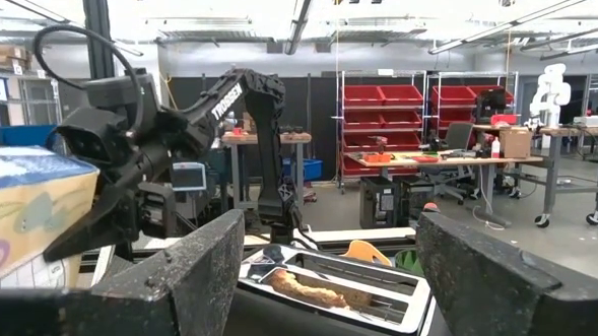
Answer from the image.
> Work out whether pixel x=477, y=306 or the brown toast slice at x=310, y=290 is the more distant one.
brown toast slice at x=310, y=290
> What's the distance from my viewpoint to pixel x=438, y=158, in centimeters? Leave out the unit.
281.7
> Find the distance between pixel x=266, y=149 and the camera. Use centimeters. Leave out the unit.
67.7
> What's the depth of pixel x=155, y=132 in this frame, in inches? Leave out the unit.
14.2
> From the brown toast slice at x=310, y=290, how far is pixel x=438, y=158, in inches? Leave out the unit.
110.4
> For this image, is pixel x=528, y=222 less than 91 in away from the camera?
no
